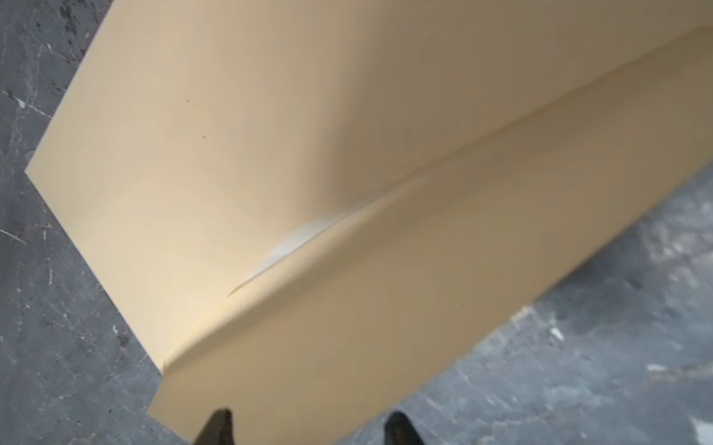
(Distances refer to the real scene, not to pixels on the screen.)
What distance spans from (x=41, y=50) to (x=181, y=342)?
0.124 m

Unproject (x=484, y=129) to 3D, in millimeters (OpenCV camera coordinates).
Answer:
(29, -21, 103)

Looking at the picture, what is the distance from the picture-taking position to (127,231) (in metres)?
0.169

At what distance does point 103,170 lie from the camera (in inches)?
6.39

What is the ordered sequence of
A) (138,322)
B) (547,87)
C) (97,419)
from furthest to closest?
(97,419) > (138,322) > (547,87)

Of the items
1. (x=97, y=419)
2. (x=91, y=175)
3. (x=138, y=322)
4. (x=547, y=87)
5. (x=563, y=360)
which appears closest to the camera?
(x=547, y=87)

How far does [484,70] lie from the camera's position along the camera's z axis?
0.099 metres

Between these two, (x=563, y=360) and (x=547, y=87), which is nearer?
(x=547, y=87)

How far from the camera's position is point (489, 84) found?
3.91 inches

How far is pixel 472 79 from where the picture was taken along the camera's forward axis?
10.0cm

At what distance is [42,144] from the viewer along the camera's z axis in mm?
172

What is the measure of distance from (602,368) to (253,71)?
11.6 cm

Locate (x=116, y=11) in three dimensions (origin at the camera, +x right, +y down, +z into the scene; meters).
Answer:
(-0.080, -0.066, 0.130)

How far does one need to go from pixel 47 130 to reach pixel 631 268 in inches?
8.14

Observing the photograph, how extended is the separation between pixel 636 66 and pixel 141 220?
16.1cm

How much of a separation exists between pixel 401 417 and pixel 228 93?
0.309 feet

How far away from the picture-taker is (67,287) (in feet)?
0.677

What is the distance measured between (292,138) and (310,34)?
0.028 meters

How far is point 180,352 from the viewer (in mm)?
183

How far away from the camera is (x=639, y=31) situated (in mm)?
86

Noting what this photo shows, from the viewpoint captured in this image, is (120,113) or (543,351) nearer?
(543,351)

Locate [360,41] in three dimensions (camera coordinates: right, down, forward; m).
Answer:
(0.000, -0.043, 0.106)

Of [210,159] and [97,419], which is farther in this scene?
[97,419]
